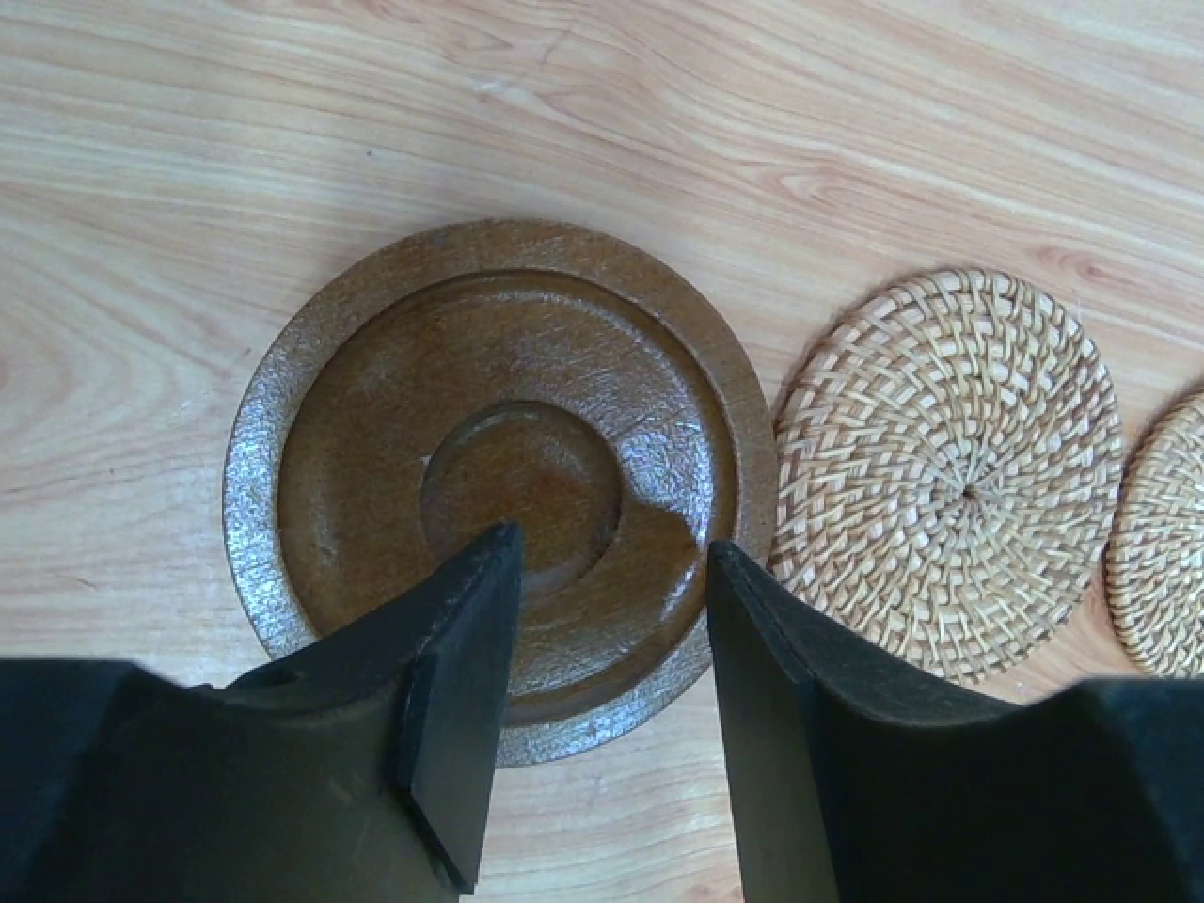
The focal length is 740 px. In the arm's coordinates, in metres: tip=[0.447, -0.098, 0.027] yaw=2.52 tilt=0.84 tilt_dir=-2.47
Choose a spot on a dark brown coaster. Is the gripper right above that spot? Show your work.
Dark brown coaster: at (497, 471)
Spot straight below the gripper: (605, 546)
Gap right in the image ≈ -0.021 m
Gap up in the image ≈ 0.016 m
Image right, in the arm's axes = (cos(yaw), sin(yaw)) = (cos(2.52), sin(2.52)) = (-0.813, 0.582)
Image up, in the arm's axes = (-sin(yaw), cos(yaw)) = (-0.582, -0.813)
Move = gap right × image right + gap up × image up = -0.021 × (-0.813, 0.582) + 0.016 × (-0.582, -0.813) = (0.008, -0.025) m
Goal = tip + move = (0.447, -0.098) + (0.008, -0.025) = (0.455, -0.123) m
Length of the move = √(0.008² + (-0.025)²) = 0.026 m
Lined up (within 0.02 m)? 0.026 ≥ 0.02, so no
